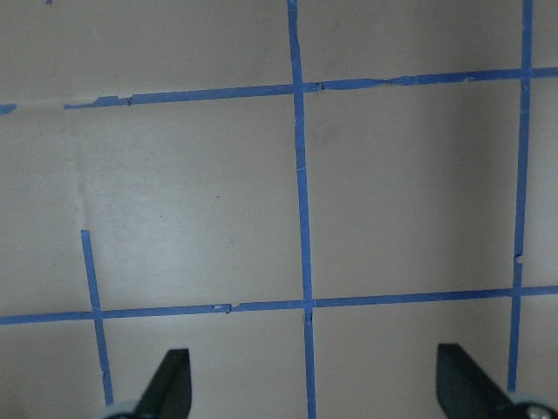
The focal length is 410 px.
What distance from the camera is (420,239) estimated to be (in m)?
0.46

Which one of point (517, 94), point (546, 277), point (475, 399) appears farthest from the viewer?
point (546, 277)

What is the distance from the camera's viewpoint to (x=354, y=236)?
17.95 inches

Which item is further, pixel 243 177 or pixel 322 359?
pixel 322 359

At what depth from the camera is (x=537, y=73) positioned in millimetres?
423

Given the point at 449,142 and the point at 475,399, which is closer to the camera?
the point at 475,399

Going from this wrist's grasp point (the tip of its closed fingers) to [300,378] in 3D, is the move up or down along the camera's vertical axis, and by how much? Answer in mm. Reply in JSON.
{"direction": "down", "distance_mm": 145}

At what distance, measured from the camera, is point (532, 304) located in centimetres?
46.7

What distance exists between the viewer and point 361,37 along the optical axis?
1.373 feet

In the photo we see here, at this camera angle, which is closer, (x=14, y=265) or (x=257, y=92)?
(x=257, y=92)

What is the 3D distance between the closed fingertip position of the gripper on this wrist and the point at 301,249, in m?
0.30

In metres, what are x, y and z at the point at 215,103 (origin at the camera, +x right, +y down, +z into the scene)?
(-0.069, -0.113, 0.432)

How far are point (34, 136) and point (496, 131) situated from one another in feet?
1.64

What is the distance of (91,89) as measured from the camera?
43.0cm

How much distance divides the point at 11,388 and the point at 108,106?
1.198 ft

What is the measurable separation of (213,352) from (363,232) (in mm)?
226

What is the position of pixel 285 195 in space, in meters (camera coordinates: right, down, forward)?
(0.005, -0.015, 0.448)

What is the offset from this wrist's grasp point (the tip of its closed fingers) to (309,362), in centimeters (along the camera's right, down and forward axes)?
(2.3, 12.5, 32.3)

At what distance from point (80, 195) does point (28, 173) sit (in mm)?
62

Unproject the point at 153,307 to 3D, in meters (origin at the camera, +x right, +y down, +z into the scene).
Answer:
(-0.149, 0.114, 0.473)

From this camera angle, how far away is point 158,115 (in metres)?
0.43

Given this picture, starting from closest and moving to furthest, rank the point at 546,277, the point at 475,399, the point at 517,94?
the point at 475,399
the point at 517,94
the point at 546,277

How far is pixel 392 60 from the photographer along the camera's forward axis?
16.63 inches

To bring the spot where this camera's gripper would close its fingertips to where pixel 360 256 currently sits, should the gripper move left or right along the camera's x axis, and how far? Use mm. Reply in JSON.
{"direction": "right", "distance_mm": 79}

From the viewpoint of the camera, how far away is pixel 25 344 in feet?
1.58

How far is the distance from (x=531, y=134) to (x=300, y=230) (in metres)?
0.27

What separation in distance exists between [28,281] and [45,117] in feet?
0.62
